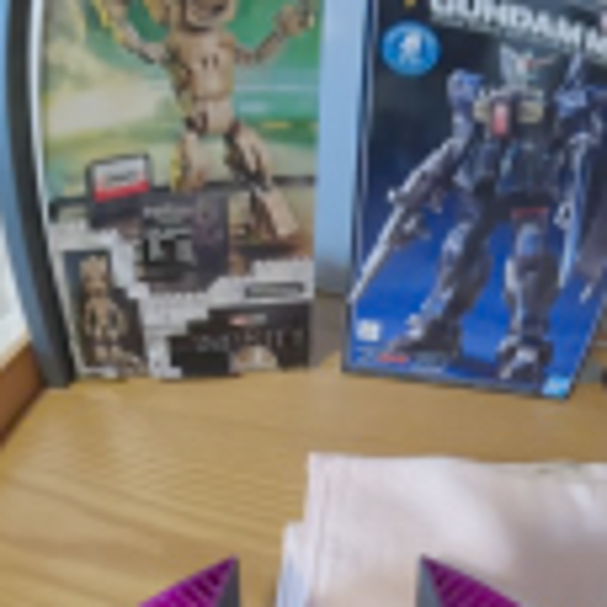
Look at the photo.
Query: Distance of the spot at pixel x=157, y=407 from the lens? Give it in inches.
Result: About 13.0 in
Query: Distance of the spot at pixel x=55, y=593 from camera < 20 in? Yes or no?
Result: Yes
Query: How far does the spot at pixel x=34, y=77 lie from the point of view of this shot? Give it in inches.
Result: About 9.9 in
